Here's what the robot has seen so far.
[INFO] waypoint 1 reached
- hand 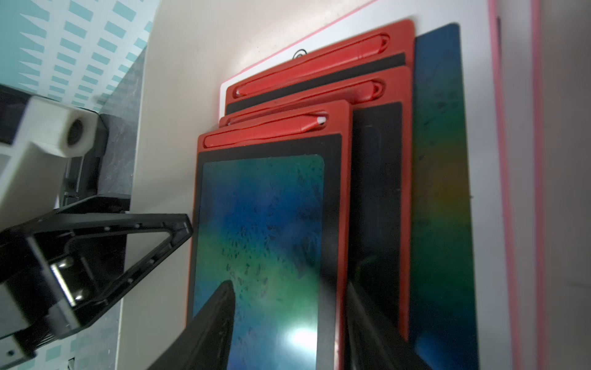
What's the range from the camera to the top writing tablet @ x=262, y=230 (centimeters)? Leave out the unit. 13
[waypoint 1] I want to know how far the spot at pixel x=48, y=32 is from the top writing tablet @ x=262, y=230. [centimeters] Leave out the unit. 64
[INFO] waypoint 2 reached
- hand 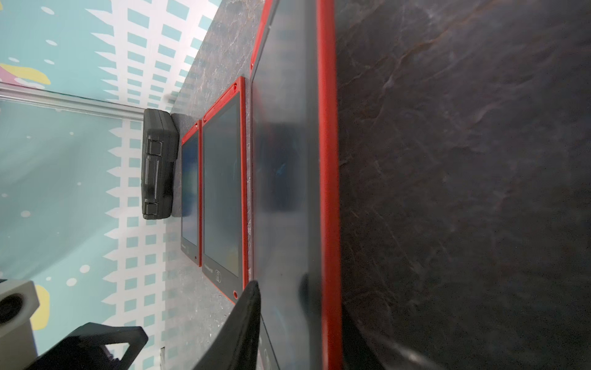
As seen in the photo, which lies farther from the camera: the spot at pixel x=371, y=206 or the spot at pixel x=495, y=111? spot at pixel x=371, y=206
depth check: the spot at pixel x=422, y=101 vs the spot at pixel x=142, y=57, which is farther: spot at pixel x=142, y=57
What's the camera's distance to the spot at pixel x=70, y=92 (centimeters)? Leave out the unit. 58
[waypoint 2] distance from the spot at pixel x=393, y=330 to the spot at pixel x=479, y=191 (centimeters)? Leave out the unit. 7
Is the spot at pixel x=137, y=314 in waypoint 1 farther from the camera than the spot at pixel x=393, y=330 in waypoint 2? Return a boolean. True
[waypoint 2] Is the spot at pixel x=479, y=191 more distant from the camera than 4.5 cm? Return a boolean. True
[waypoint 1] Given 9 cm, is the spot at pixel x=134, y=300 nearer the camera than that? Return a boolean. False
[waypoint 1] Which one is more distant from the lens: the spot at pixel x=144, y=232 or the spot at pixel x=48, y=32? spot at pixel x=48, y=32
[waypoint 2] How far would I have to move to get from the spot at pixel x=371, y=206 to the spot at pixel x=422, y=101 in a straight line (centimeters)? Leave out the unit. 5
